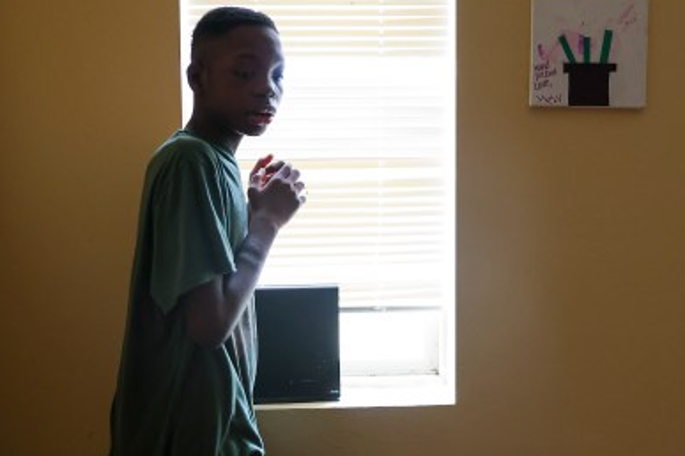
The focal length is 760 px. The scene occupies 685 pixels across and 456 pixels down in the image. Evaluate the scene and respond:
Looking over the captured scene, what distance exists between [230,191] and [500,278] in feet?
2.24

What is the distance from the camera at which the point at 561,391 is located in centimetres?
171

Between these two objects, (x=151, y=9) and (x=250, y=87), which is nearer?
(x=250, y=87)

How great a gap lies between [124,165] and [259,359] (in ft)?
1.69

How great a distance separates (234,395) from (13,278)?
0.69 meters

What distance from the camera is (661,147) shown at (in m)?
1.69

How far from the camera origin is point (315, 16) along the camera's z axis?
1.78 meters

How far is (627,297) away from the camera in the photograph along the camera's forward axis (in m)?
1.71

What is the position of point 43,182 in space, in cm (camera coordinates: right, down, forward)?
(-64, -10, 171)

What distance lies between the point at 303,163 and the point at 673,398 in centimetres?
104

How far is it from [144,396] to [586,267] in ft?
3.27

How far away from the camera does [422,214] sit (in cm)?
181

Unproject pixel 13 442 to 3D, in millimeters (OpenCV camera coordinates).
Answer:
(-724, 477, 1737)

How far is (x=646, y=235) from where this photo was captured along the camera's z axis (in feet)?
5.57

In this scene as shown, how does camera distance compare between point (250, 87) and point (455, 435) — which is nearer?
point (250, 87)

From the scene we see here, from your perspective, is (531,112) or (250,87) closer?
(250,87)

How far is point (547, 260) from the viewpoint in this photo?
1698 millimetres

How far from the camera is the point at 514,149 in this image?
168cm

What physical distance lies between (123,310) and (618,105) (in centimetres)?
119

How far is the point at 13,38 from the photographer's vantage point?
170 centimetres

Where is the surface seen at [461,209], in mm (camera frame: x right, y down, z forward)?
(266, -42, 1686)
